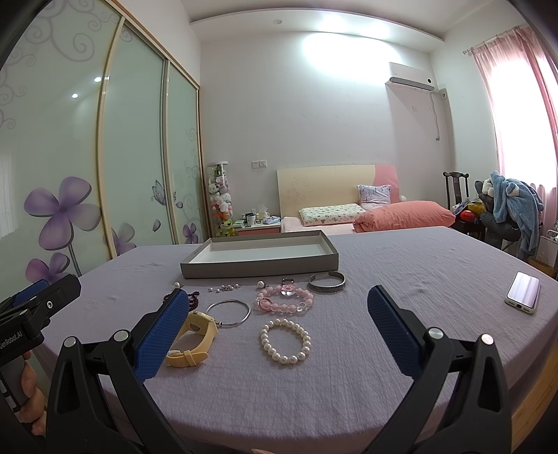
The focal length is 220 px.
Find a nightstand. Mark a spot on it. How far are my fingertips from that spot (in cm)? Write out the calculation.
Where the fingertips would meet: pixel (281, 286), depth ≈ 12.9 cm
Nightstand: pixel (270, 227), depth ≈ 220.0 cm
Ahead = object depth - fingertip depth = 220.0 - 12.9 = 207.1 cm
Right of the fingertips ≈ -9.0 cm
Down from the fingertips ≈ -3.0 cm
Straight-line distance = √(ahead² + right² + down²) = √(207.1² + (-9.0)² + (-3.0)²) = 207.3 cm
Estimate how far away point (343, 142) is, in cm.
236.1
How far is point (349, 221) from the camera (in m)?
2.001
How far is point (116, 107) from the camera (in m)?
0.892
